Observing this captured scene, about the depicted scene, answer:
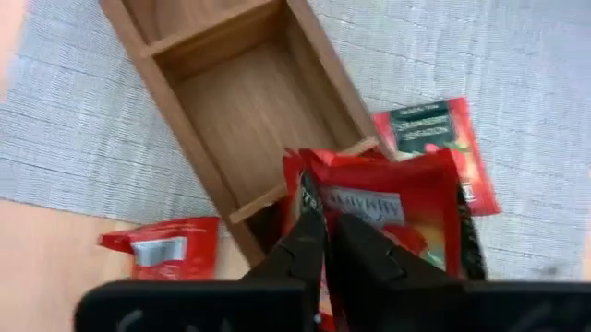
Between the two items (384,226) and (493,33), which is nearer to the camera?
(384,226)

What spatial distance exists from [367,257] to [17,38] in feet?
0.689

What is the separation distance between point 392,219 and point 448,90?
130 millimetres

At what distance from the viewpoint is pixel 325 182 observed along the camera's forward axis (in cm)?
10.7

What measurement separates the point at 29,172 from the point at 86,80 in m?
0.057

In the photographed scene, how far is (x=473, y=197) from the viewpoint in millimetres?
187

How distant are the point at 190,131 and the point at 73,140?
0.280 feet

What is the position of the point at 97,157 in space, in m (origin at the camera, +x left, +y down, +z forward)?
(0.109, -0.005, 0.161)

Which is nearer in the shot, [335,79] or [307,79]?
[335,79]

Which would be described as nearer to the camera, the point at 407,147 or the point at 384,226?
the point at 384,226

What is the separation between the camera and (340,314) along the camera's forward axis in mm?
90

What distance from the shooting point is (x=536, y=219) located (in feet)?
0.638

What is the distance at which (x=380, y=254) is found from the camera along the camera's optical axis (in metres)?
0.070

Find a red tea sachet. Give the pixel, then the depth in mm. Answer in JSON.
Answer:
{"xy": [388, 203], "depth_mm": 102}

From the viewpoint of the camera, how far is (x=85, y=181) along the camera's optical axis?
160mm

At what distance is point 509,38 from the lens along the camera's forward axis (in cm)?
20.1

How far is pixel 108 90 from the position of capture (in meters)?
0.164

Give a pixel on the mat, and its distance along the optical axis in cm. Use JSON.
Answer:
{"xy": [526, 124], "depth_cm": 19.8}

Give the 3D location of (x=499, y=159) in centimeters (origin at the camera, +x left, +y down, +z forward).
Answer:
(-13.1, -0.5, 19.4)
